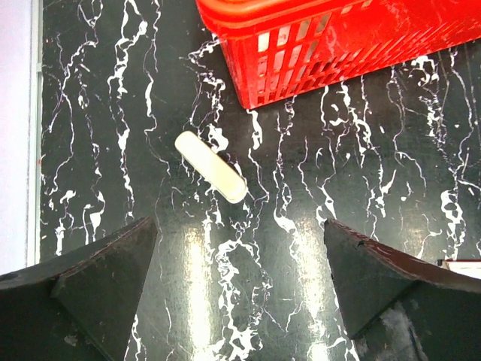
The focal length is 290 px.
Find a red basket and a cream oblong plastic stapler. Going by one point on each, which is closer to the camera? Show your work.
Red basket: pixel (288, 48), depth ≈ 23.4 cm
Cream oblong plastic stapler: pixel (207, 163), depth ≈ 33.8 cm
Depths: 23.4 < 33.8
Closer: red basket
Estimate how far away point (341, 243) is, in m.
0.12
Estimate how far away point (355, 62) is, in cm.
32.1
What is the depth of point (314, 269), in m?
0.37
